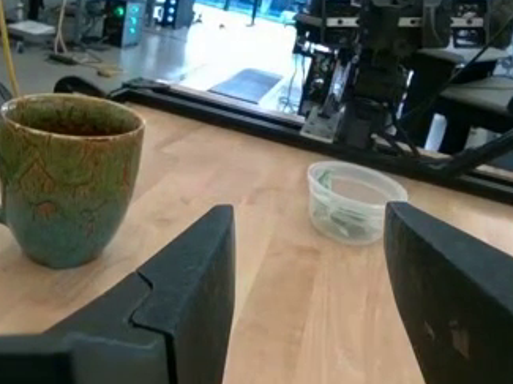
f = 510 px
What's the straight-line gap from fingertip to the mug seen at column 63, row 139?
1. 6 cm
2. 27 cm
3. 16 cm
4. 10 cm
2
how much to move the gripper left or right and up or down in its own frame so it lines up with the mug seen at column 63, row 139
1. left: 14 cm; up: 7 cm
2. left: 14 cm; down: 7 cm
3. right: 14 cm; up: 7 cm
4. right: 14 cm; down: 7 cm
2
